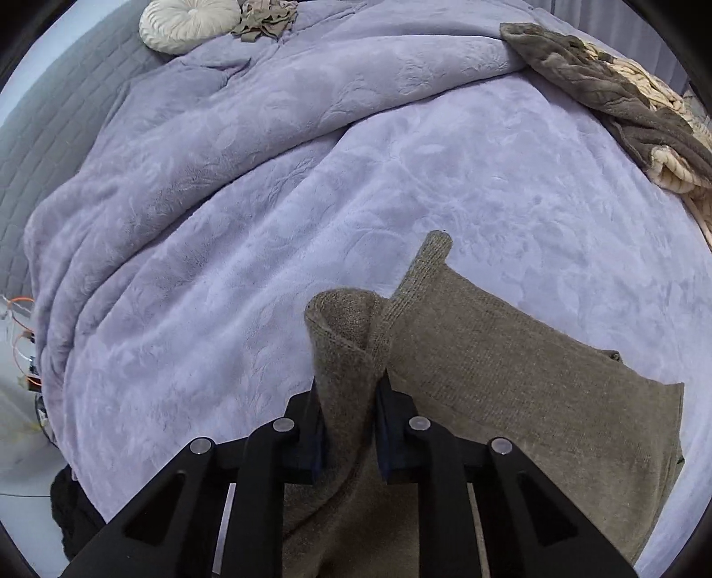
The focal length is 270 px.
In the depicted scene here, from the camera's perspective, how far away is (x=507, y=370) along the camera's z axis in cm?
15.5

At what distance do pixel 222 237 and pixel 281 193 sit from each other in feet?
0.248

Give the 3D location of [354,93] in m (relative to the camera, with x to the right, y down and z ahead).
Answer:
(0.007, -0.227, 0.232)

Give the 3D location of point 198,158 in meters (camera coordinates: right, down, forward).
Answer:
(-0.158, -0.154, 0.228)

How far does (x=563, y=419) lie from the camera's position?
0.134m

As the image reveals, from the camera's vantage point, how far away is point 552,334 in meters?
0.164

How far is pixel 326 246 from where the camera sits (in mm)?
221

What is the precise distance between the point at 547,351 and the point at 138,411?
39.2cm

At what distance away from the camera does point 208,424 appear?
0.200m

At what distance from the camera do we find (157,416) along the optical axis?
0.697 ft

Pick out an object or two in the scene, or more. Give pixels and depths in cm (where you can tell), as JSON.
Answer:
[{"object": "garment", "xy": [534, 400], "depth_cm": 14.5}, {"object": "crumpled beige cloth", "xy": [266, 17]}, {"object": "round cream cushion", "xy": [187, 22]}]

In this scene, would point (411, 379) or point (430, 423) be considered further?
point (411, 379)

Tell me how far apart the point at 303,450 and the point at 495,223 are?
20.5 cm

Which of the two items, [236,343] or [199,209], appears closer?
[236,343]

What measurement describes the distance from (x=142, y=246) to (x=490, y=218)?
378 millimetres

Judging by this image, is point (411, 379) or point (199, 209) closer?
point (411, 379)

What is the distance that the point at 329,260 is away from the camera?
21.7 centimetres

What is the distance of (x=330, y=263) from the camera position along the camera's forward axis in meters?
0.216
